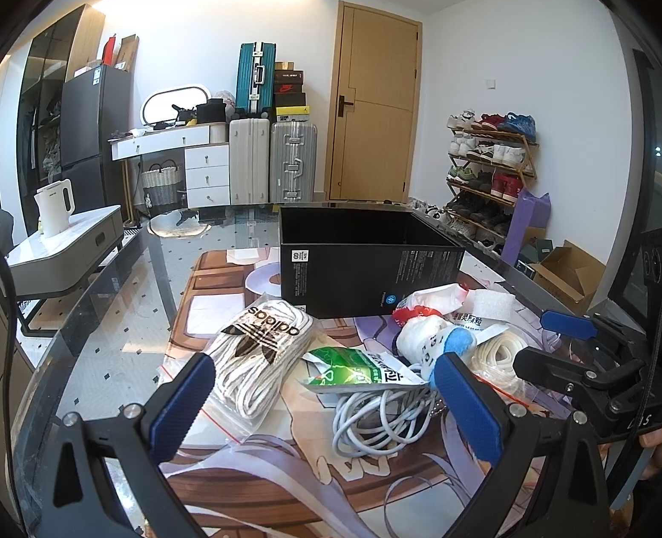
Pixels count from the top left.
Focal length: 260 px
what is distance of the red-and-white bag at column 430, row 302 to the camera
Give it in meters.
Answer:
I'd say 0.202 m.
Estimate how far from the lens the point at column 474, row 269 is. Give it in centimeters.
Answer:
Close to 37.4 cm.
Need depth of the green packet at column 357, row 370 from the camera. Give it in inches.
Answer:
Somewhere near 5.3 in.
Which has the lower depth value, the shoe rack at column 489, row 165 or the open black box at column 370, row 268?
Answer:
The open black box.
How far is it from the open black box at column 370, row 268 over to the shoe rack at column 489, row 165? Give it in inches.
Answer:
Estimated: 66.7 in.
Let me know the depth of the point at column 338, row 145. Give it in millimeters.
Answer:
Approximately 2304 mm.
